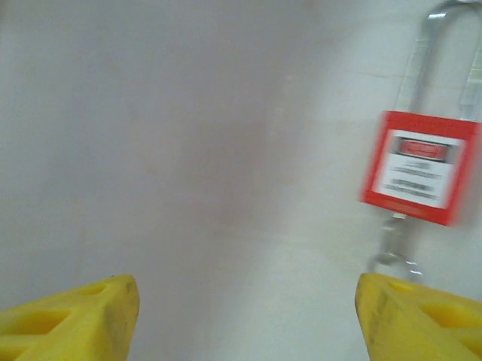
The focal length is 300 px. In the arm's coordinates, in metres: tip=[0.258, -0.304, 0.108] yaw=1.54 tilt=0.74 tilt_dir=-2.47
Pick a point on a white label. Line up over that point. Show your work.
White label: at (419, 165)
Going straight down, the gripper lands at: (325, 251)
Gap right in the image ≈ 0.050 m
Gap up in the image ≈ 0.043 m
Image right, in the arm's axes = (cos(yaw), sin(yaw)) = (cos(1.54), sin(1.54)) = (0.031, 1.000)
Image up, in the arm's axes = (-sin(yaw), cos(yaw)) = (-1.000, 0.031)
Move = gap right × image right + gap up × image up = 0.050 × (0.031, 1.000) + 0.043 × (-1.000, 0.031) = (-0.041, 0.051) m
New position = tip + move = (0.258, -0.304) + (-0.041, 0.051) = (0.217, -0.253) m
Distance to move = √((-0.041)² + 0.051²) = 0.065 m
Lined up before moving (within 0.02 m)? 0.065 ≥ 0.02, so no
